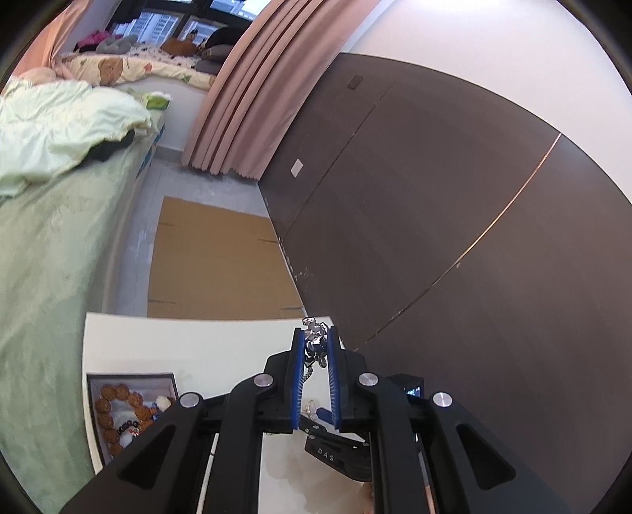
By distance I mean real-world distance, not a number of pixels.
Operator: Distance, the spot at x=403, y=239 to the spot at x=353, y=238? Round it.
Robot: It comes to 24 centimetres.
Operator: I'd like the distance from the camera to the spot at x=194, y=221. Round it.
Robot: It's about 115 centimetres away.
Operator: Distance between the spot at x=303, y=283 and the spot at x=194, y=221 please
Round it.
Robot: About 66 centimetres.
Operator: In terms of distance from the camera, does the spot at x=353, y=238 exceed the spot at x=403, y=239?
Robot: yes
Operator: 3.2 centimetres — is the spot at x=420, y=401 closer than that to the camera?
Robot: no
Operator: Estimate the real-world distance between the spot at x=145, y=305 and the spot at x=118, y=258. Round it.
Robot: Around 23 centimetres, point to point.
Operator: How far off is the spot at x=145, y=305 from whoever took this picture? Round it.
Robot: 71 centimetres or so.
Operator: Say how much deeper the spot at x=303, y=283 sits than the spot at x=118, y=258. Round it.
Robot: Roughly 65 centimetres.
